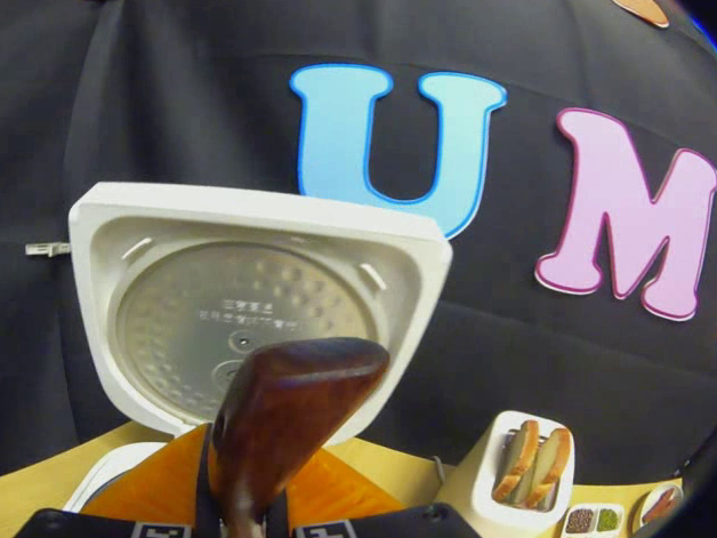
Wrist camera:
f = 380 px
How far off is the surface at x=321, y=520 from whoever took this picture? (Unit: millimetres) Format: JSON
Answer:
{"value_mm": 76}
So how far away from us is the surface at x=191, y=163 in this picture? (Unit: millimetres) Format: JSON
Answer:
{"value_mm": 531}
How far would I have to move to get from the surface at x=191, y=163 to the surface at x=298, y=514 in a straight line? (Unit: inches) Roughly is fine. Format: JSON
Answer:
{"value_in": 23}
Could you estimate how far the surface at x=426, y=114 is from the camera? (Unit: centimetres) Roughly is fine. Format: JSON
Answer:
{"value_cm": 50}
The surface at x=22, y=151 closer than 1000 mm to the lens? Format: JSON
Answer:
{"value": true}
